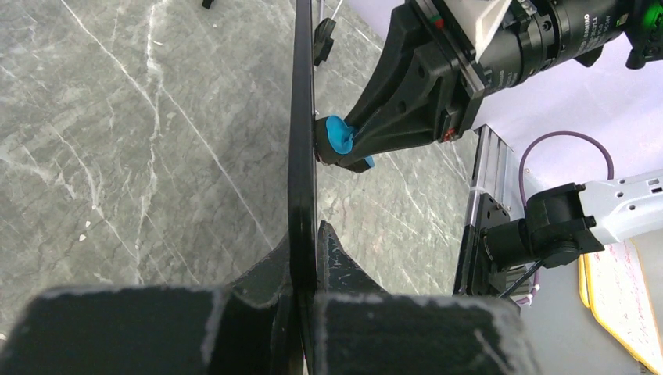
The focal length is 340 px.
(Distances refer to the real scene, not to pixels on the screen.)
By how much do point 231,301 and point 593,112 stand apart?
29.94 inches

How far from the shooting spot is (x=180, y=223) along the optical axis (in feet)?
0.931

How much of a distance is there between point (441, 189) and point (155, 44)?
41.6 centimetres

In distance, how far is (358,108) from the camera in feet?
0.846

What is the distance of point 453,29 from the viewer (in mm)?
192

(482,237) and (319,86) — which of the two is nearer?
(319,86)

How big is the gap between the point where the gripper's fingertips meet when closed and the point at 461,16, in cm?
13.9

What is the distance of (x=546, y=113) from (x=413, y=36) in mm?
564

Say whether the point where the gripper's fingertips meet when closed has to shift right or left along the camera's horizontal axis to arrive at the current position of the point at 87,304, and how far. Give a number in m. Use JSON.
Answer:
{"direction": "left", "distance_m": 0.018}

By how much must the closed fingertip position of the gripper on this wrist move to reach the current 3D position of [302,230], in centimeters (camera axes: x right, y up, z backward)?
(-0.1, 0.7, 5.9)

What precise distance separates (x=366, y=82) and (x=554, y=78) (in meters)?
0.348

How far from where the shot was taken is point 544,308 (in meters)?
0.544

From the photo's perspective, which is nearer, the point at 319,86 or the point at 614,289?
the point at 319,86

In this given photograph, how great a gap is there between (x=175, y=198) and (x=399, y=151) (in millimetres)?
317

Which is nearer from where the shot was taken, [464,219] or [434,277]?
[434,277]

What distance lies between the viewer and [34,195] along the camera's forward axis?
0.236 m

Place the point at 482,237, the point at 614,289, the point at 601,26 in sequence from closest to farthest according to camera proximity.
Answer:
the point at 601,26 → the point at 482,237 → the point at 614,289

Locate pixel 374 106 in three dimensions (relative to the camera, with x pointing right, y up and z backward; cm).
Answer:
(3.3, 6.2, -25.1)

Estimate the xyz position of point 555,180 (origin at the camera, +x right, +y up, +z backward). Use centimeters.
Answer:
(48.8, 2.1, -72.6)

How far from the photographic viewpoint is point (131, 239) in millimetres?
259

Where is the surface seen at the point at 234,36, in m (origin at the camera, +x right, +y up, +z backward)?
(-0.115, 0.183, -0.401)

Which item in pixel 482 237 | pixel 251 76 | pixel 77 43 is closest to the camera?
pixel 77 43

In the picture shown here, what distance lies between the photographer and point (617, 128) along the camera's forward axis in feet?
1.988

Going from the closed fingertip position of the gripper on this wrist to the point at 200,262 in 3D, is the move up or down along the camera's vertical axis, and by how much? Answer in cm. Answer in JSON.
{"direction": "down", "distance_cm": 4.3}

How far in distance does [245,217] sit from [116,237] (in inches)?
4.15

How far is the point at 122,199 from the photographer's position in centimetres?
26.6

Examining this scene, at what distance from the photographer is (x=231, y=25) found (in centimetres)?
40.6
